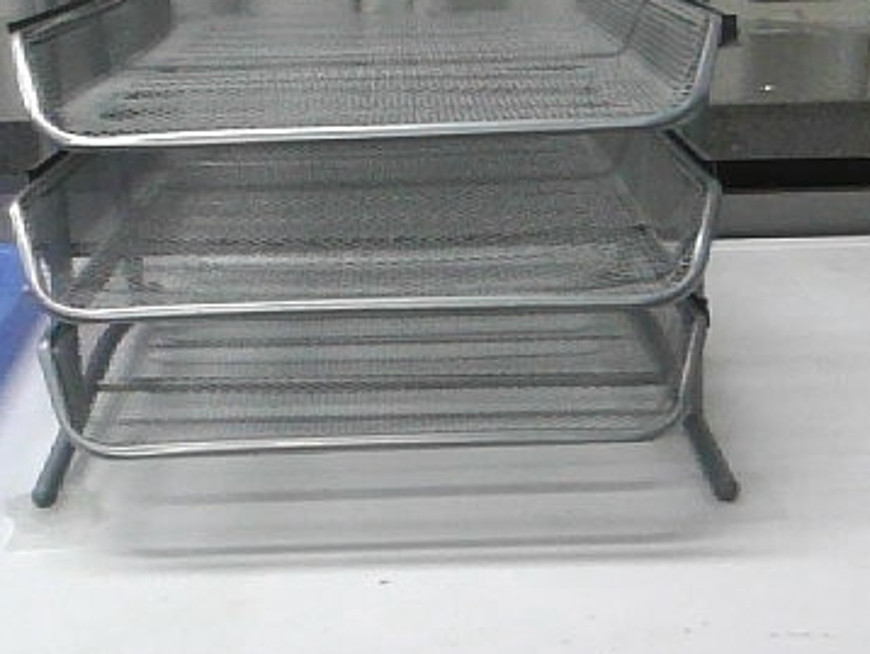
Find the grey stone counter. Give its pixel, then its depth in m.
(849, 81), 1.406 m
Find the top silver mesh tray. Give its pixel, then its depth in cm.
(343, 27), 71.5 cm
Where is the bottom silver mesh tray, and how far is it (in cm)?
(98, 395), 48.9 cm
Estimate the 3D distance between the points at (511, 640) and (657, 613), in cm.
5.5
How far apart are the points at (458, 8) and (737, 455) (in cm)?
34.8
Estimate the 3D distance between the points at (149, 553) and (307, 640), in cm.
9.0
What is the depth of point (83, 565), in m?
0.46
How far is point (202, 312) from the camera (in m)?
0.43
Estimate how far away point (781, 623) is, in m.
0.42
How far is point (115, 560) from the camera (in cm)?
46.5
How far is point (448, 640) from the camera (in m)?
0.41
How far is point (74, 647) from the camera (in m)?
0.41
